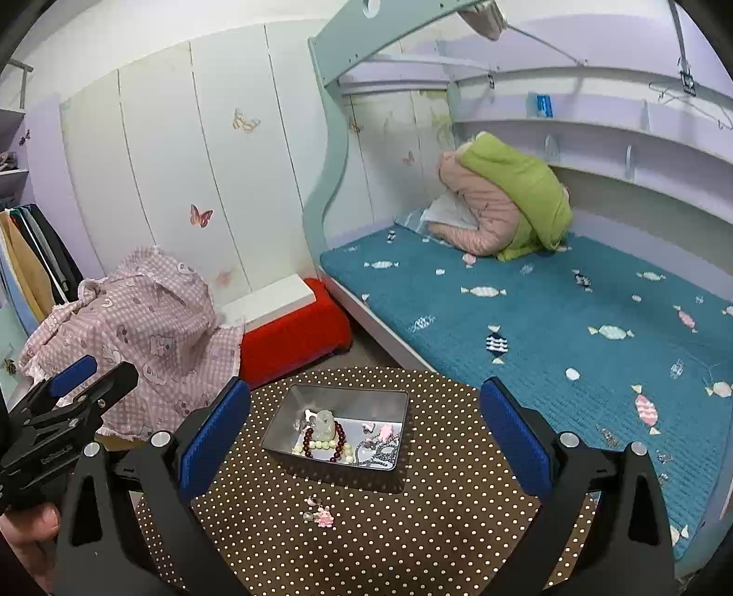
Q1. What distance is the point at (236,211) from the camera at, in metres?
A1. 1.289

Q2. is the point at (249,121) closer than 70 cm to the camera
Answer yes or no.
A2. no

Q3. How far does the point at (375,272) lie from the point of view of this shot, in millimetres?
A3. 1293

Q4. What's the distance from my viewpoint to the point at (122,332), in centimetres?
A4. 60.8

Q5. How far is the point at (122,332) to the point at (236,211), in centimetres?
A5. 86.8

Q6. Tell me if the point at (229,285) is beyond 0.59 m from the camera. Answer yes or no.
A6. yes

